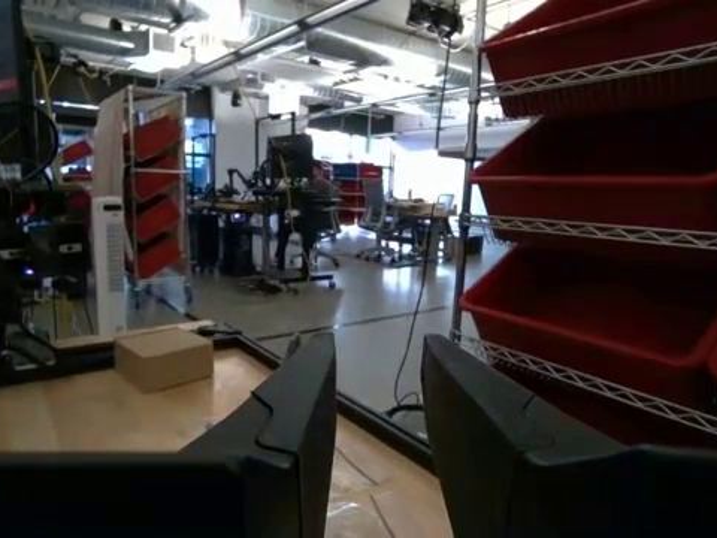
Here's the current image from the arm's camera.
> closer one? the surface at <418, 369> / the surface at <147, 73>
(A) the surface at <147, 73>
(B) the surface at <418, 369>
(B)
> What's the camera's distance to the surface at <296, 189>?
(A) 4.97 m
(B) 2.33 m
(A)
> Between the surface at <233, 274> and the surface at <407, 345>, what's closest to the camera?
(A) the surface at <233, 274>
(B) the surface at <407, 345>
(B)
